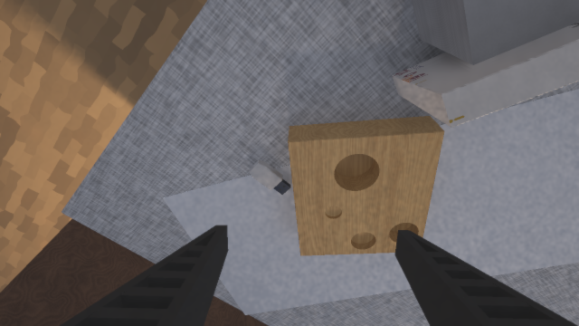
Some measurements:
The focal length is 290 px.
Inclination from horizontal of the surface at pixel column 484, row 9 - 0 degrees
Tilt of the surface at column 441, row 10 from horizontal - 90 degrees
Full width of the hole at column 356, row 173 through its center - 0.035 meters
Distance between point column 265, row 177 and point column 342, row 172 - 0.068 meters
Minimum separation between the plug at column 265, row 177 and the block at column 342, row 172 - 0.004 meters
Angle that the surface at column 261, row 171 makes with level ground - 3 degrees
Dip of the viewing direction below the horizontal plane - 58 degrees
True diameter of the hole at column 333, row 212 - 0.015 meters
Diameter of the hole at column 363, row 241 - 0.023 meters
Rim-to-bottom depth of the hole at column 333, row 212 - 0.003 meters
